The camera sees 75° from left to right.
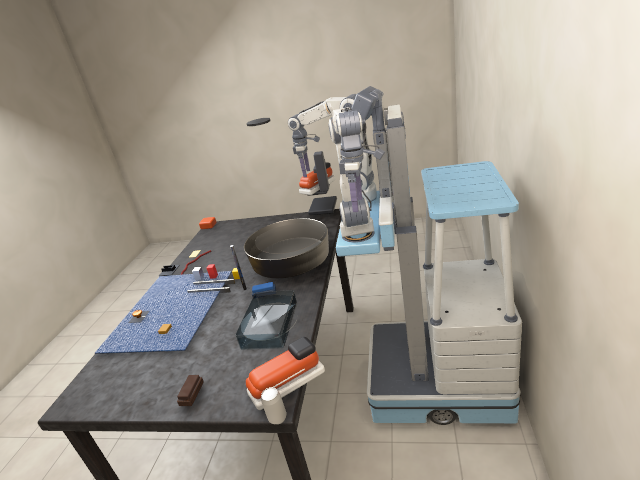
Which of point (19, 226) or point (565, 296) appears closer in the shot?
point (565, 296)

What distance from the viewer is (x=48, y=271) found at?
334.0cm

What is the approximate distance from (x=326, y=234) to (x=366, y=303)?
107.5 cm

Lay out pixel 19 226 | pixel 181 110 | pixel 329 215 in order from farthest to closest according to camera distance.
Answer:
pixel 181 110 > pixel 19 226 > pixel 329 215

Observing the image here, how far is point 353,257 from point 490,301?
1.83 metres

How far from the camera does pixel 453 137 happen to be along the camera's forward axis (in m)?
3.66

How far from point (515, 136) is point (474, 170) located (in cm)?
21.7

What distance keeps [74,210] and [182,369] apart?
2.73 meters

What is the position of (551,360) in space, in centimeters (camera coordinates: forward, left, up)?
(157.9, -87.0, -45.3)

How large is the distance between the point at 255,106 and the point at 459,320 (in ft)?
9.11

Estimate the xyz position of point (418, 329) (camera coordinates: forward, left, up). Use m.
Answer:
(1.887, -0.443, -0.402)

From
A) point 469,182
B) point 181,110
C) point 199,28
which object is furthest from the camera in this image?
point 181,110

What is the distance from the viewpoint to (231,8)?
134.59 inches

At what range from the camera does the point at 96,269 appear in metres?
3.85

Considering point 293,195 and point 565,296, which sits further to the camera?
point 293,195

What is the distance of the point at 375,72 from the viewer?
11.471 ft

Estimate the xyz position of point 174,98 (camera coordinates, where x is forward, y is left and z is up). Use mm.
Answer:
(3845, 1332, 1295)

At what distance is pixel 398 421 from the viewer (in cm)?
205.2

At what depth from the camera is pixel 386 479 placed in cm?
186.8

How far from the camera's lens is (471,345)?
70.27 inches

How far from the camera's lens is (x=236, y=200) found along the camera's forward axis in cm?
426.2

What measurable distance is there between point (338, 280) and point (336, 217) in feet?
3.01
